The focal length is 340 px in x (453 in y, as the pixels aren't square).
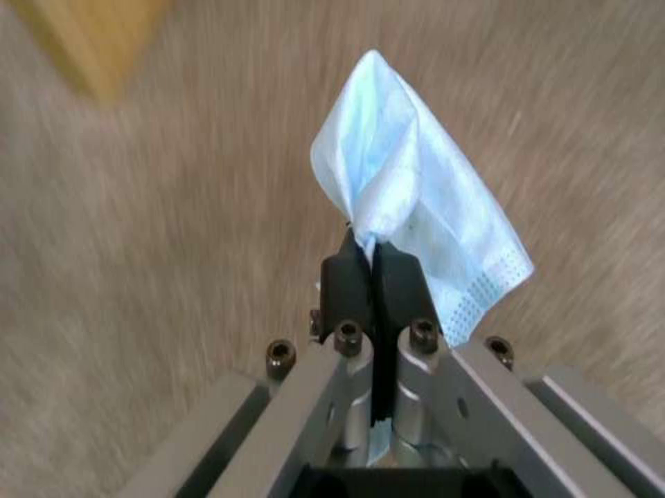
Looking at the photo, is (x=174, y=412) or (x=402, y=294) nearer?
(x=402, y=294)

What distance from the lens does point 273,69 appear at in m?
0.262

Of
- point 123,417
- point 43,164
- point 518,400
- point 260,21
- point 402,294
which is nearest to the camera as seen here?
point 518,400

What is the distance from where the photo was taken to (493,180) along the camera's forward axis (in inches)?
9.04

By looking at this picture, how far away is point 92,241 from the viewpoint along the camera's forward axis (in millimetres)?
212

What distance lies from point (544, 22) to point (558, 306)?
7.63 inches

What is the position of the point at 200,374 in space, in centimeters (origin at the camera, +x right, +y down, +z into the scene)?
(-7.4, 5.3, 18.6)

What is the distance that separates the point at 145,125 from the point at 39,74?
0.327 ft

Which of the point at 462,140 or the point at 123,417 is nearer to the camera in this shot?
the point at 123,417

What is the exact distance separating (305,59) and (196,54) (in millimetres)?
88

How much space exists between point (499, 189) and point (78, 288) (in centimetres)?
27.3

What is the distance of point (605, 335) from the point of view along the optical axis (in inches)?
7.66

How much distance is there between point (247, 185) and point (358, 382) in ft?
0.534

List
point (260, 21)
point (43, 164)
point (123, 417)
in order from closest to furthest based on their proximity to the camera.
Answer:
point (123, 417), point (43, 164), point (260, 21)

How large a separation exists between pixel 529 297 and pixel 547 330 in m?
0.017

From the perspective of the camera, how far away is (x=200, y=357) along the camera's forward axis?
0.621 ft

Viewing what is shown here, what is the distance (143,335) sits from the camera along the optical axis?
0.633ft

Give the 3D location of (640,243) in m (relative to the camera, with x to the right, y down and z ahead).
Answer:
(0.199, -0.003, 0.214)

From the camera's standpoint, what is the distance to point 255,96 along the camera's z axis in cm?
25.3

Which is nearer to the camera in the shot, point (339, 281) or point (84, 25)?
point (339, 281)

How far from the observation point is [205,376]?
186 mm

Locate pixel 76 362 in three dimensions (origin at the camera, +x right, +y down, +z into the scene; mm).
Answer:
(-145, 49, 188)

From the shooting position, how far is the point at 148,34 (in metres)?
0.256
